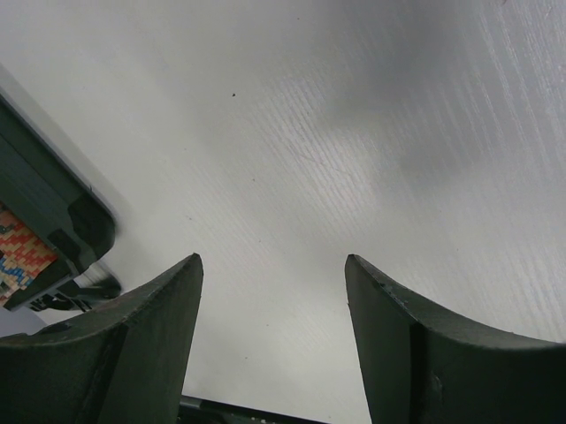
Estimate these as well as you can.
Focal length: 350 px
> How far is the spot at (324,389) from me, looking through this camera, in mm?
Close to 321 mm.
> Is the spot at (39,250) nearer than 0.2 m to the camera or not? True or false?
False.
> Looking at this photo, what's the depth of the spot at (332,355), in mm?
Approximately 278 mm.
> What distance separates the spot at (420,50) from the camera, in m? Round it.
It's roughly 0.12 m from the lens.
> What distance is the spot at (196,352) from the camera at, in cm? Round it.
That's 40 cm.
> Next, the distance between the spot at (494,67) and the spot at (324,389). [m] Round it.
~0.30 m
